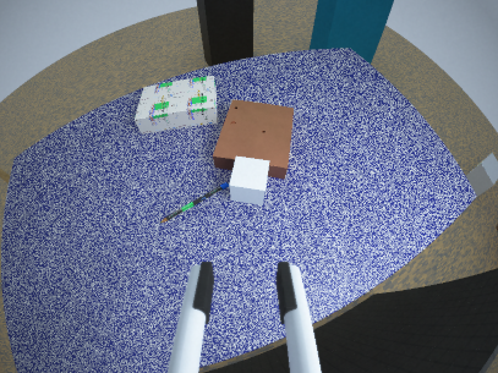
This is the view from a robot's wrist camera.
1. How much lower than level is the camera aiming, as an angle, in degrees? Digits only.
62
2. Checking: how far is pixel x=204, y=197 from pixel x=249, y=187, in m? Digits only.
0.093
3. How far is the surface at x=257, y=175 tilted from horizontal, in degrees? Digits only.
0
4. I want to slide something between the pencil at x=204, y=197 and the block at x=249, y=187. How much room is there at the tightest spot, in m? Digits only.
0.010
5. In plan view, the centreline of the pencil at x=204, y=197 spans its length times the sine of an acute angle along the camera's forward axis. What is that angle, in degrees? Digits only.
33
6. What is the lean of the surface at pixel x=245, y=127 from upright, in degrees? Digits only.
90
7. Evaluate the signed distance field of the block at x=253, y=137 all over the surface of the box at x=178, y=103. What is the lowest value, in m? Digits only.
0.026
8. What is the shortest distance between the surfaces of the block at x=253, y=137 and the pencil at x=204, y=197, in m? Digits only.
0.031
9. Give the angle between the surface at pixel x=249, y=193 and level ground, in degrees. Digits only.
88
